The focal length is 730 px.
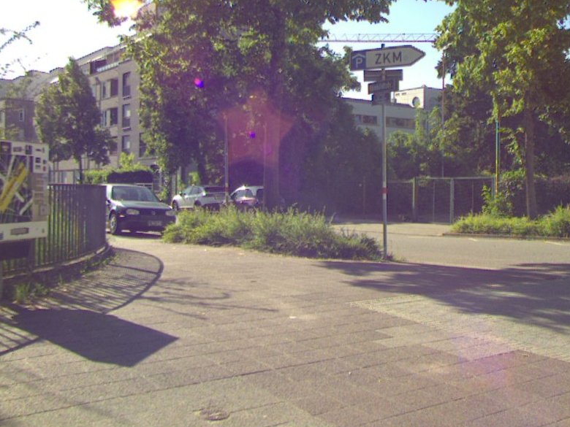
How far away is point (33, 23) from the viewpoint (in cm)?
1208

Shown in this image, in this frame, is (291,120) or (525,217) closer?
(525,217)

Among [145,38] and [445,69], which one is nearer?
[145,38]

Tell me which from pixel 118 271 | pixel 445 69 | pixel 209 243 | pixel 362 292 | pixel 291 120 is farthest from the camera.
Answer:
pixel 445 69

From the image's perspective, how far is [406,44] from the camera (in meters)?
12.3

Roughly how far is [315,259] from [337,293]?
3693 mm

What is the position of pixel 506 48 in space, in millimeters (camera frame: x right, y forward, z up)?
(6091, 19623, 4367)

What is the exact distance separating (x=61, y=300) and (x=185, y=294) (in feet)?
4.33

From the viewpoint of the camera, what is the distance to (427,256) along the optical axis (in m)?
13.4

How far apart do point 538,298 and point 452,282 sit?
1.31m

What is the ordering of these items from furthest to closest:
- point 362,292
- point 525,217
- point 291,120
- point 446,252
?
point 291,120, point 525,217, point 446,252, point 362,292

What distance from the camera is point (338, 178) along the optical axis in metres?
39.9

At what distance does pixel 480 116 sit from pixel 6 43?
42509 millimetres

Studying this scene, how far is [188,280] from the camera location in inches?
369

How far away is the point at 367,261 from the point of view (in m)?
11.9

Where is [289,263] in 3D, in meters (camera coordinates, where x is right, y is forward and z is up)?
(0.09, 11.30, -0.75)

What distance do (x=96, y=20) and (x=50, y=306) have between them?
8.88 meters

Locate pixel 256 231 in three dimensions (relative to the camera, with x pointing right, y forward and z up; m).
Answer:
(-0.53, 14.20, -0.32)

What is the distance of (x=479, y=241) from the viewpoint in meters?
17.1

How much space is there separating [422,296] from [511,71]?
38.3 feet

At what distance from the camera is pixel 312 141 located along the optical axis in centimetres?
3972

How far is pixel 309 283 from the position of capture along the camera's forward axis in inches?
367

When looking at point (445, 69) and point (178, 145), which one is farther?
point (445, 69)
